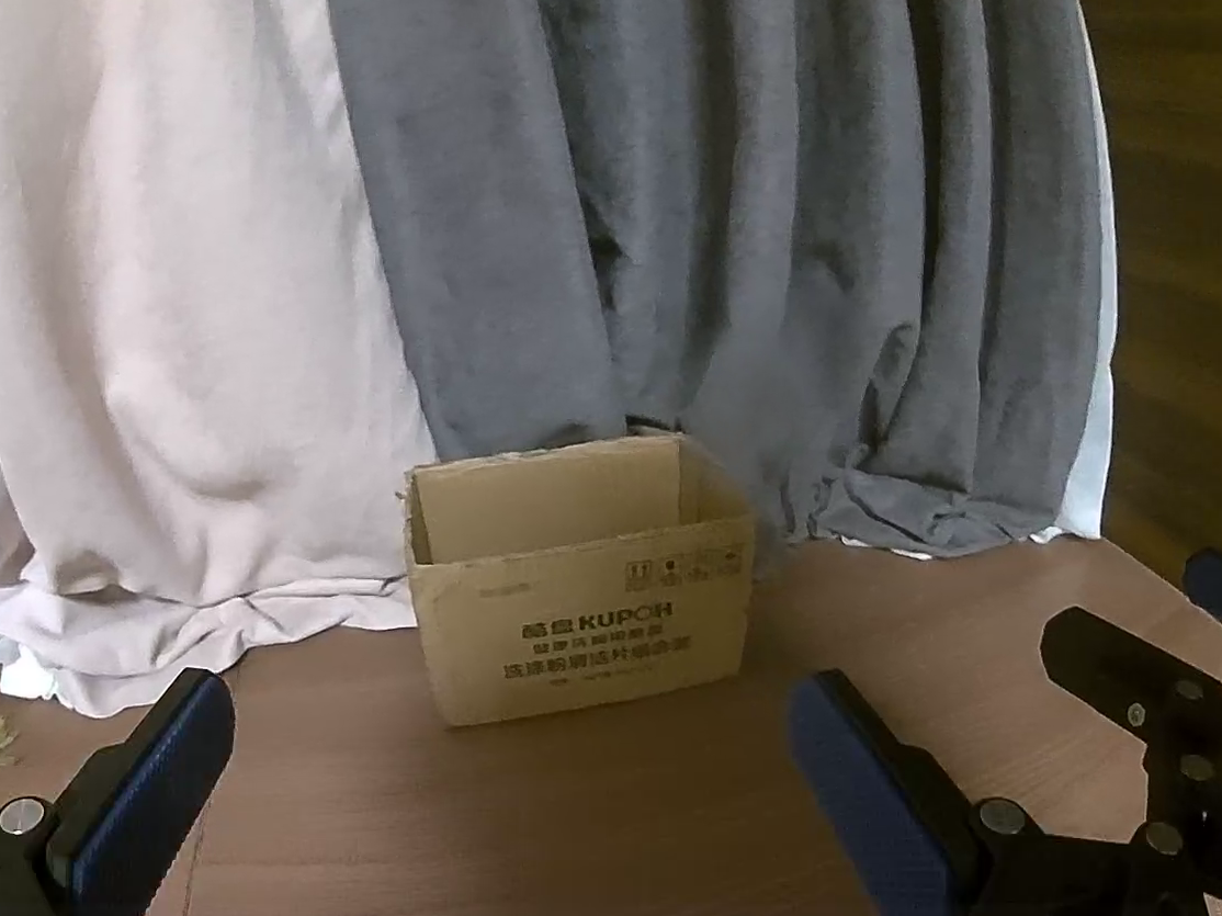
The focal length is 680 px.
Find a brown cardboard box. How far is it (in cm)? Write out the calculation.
Pixel: (583, 576)
Edge pixels: (415, 600), (753, 551)
Size in pixels = sqrt((753 - 415)^2 + (600 - 551)^2) = 342 px
Real size ≈ 22.5 cm
Depth = focal length * real size / size in pixels = 680 * 22.5 / 342 = 44.7 cm
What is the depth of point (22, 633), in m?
0.476
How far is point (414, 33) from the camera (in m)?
0.405
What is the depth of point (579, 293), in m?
0.477
